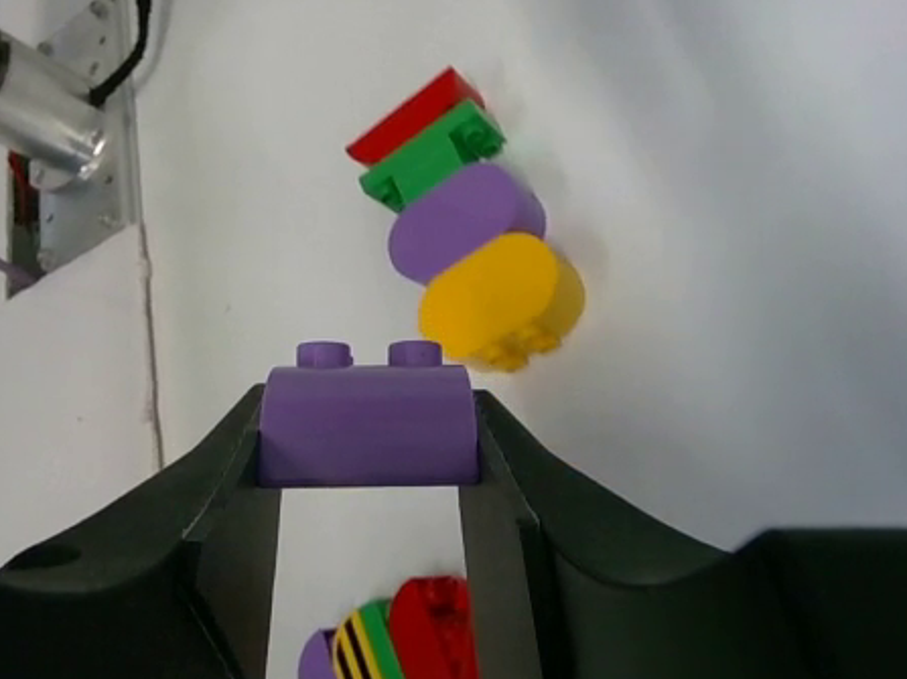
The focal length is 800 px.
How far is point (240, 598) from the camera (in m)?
0.096
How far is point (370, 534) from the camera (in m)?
0.352
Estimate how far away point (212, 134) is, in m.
0.485
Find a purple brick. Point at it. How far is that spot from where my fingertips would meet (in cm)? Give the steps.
Where the fingertips would meet: at (369, 409), depth ≈ 14.9 cm
Purple brick: at (479, 203), depth ≈ 33.1 cm
Forward = object depth − fingertip depth = 33.1 − 14.9 = 18.2 cm
Right of the fingertips ≈ 4.2 cm
Down from the fingertips ≈ -5.9 cm
Distance = √(forward² + right² + down²) = √(18.2² + 4.2² + (-5.9)²) = 19.6 cm
